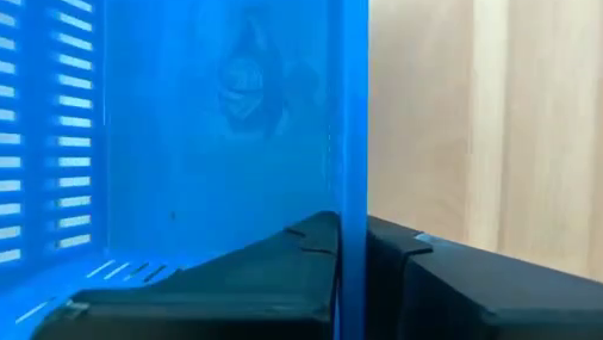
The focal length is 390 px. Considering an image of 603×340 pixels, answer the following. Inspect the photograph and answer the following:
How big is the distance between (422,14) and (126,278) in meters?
0.18

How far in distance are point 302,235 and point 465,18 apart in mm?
154

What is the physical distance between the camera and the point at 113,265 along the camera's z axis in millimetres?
176

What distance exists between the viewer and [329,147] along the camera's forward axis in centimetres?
17.1

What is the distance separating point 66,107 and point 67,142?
15mm

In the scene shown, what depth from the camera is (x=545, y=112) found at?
6.49 inches

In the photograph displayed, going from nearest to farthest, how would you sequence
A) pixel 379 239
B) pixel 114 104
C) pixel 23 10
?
pixel 379 239 < pixel 23 10 < pixel 114 104

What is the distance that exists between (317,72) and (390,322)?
128 mm

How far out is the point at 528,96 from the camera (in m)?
0.17

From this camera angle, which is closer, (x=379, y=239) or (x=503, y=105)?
(x=379, y=239)

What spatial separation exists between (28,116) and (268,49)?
104 millimetres

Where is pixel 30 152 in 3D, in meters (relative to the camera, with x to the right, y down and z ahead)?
(-0.111, -0.007, 0.157)

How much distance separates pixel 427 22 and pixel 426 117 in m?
0.05

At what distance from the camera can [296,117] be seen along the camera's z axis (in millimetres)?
174

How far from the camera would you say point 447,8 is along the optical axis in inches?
7.12

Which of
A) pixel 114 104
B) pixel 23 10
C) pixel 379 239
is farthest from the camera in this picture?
pixel 114 104

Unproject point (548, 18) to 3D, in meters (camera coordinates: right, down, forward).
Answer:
(0.108, -0.066, 0.164)

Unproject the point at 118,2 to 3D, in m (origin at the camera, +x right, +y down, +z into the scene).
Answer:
(-0.090, -0.082, 0.187)

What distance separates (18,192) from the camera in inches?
6.02

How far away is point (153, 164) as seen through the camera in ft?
0.60

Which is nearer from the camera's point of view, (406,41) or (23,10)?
(23,10)

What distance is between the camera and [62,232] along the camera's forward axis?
0.552ft
